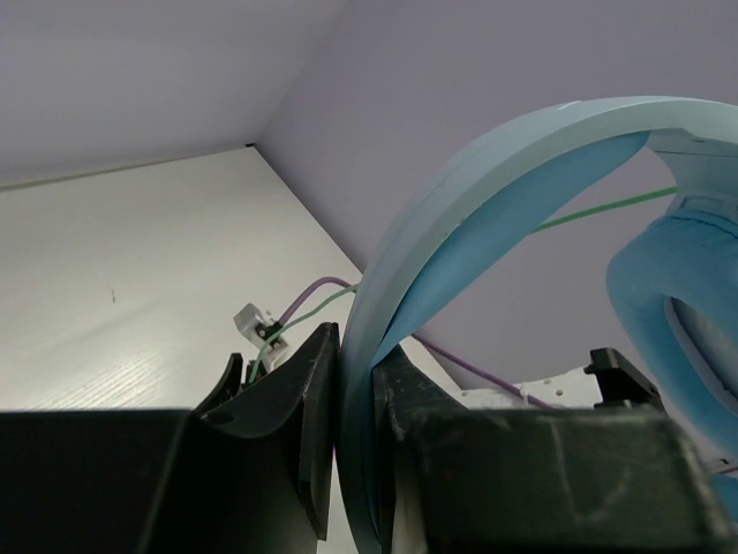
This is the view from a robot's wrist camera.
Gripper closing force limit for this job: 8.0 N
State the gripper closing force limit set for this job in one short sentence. The gripper closing force limit is 8.0 N.
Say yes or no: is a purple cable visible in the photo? Yes, it is.
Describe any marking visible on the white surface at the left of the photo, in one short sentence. There is a small, faint dark mark on the white surface.
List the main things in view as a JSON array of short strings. ["light blue headphones", "black gripper jaws", "purple cable", "green cable", "white surface", "plain grey-purple wall"]
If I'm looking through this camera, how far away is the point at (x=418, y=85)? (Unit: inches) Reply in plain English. The camera is 30.3 in from the point at (x=418, y=85).
